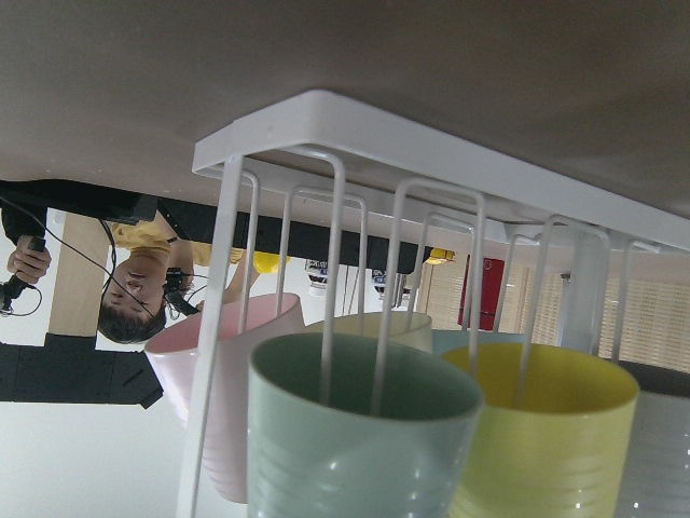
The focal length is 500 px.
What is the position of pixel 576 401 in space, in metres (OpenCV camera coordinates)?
(0.097, 0.059, 0.210)

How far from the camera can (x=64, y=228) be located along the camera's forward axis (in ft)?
3.513

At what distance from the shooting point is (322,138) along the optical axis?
0.133 meters

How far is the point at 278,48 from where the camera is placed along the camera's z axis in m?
0.112

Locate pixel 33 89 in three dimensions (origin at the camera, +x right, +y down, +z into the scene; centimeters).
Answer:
(-11.3, -6.3, 18.1)

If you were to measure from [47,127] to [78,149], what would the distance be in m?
0.057

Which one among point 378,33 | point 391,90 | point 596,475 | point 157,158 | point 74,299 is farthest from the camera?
point 74,299

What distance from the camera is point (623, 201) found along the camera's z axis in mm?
195

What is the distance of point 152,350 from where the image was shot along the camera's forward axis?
9.07 inches

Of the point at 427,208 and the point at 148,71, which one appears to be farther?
the point at 427,208

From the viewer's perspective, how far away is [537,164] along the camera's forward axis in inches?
6.96

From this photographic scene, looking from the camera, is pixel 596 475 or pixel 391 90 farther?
pixel 596 475

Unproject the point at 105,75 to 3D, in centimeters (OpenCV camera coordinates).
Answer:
(-7.3, -5.6, 15.1)

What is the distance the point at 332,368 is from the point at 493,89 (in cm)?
11.7

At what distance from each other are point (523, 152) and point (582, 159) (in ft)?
0.060

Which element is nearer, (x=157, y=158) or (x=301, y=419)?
(x=301, y=419)

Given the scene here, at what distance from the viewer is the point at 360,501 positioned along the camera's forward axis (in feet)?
0.429

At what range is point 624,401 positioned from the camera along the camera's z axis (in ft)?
0.551

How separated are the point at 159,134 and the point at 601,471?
8.70 inches

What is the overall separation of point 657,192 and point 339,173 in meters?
0.123

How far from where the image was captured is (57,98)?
190 mm

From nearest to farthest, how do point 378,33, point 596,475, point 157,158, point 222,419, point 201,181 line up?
point 378,33 < point 596,475 < point 222,419 < point 157,158 < point 201,181

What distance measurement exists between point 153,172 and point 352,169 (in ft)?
0.641
